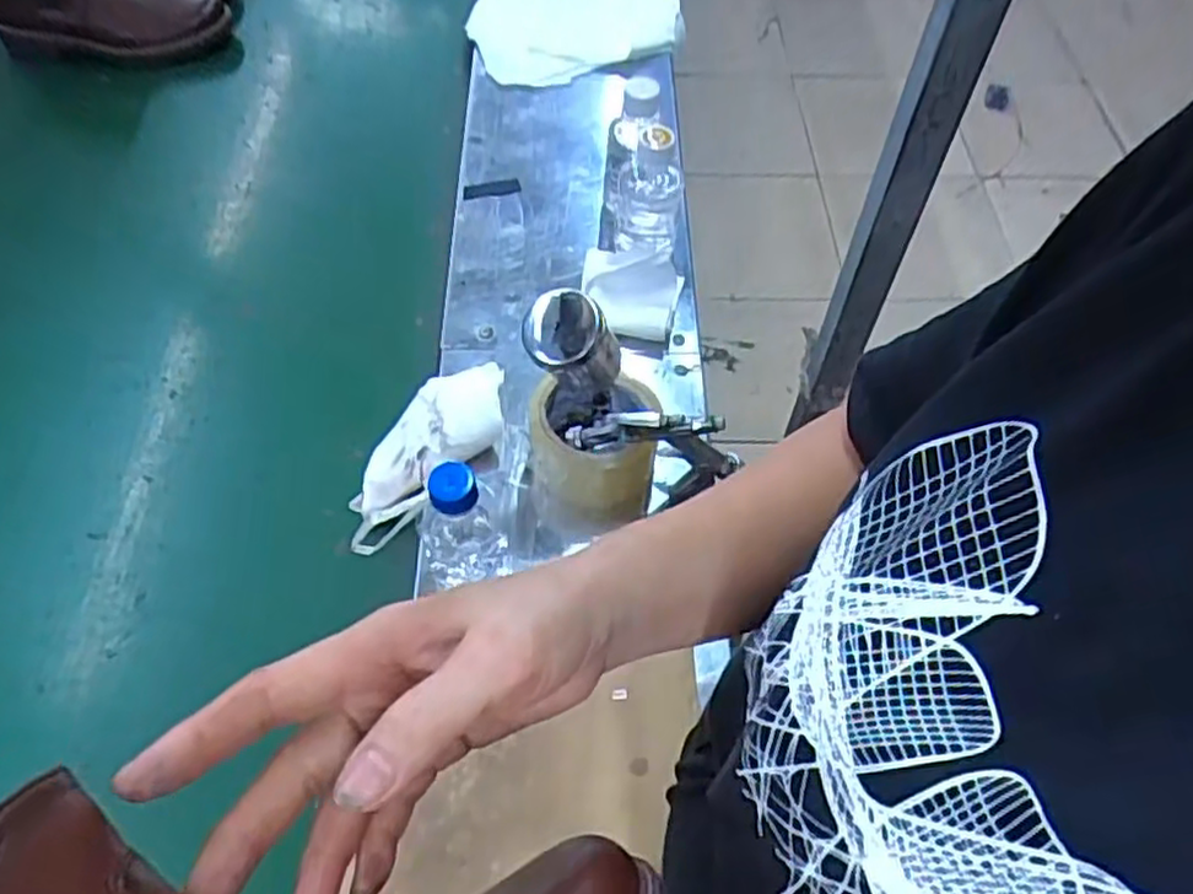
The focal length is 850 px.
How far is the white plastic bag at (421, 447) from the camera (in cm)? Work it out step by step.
Opposite edges: (351, 511), (503, 371)
Real span ≈ 17.1 cm
Span in the image = √((503 - 351)² + (511 - 371)²) = 207 px
Distance = focal length × real span / span in the image = 850 × 17.1 / 207 = 70.2 cm
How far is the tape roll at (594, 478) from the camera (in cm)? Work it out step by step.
Opposite edges: (555, 378), (556, 532)
Real span ≈ 12.5 cm
Span in the image = √((556 - 555)² + (532 - 378)²) = 154 px
Distance = focal length × real span / span in the image = 850 × 12.5 / 154 = 69.0 cm
